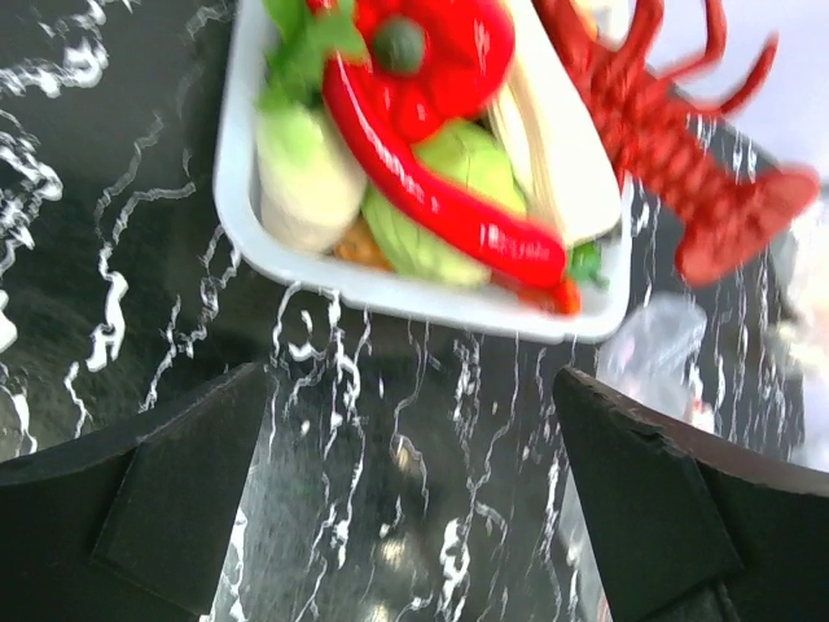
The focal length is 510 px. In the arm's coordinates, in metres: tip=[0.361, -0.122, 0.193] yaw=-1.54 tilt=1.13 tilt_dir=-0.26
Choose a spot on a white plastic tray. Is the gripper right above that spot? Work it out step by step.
White plastic tray: pixel (237, 195)
Where the gripper would land: (250, 392)
Error right in the picture: about -0.037 m
Error up in the picture: about 0.078 m
Picture right, in the arm's axes = (cos(yaw), sin(yaw)) = (cos(-1.54), sin(-1.54)) = (0.031, -1.000)
Picture up, in the arm's axes = (-sin(yaw), cos(yaw)) = (1.000, 0.031)
Move = error right * picture right + error up * picture up = -0.037 * (0.031, -1.000) + 0.078 * (1.000, 0.031) = (0.077, 0.039) m
New position = tip + move = (0.361, -0.122) + (0.077, 0.039) = (0.438, -0.083) m
Distance to move = sqrt(0.077^2 + 0.039^2) = 0.086 m
Lined up (within 0.02 m)? 0.086 >= 0.02, so no
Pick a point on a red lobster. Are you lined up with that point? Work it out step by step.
Red lobster: pixel (674, 143)
Where the gripper would land: (250, 392)
Error right in the picture: about 0.195 m
Error up in the picture: about 0.147 m
Picture right, in the arm's axes = (cos(yaw), sin(yaw)) = (cos(-1.54), sin(-1.54)) = (0.031, -1.000)
Picture up, in the arm's axes = (-sin(yaw), cos(yaw)) = (1.000, 0.031)
Move = error right * picture right + error up * picture up = 0.195 * (0.031, -1.000) + 0.147 * (1.000, 0.031) = (0.153, -0.190) m
New position = tip + move = (0.361, -0.122) + (0.153, -0.190) = (0.514, -0.312) m
Distance to move = sqrt(0.153^2 + (-0.190)^2) = 0.244 m
Lined up (within 0.02 m)? 0.244 >= 0.02, so no
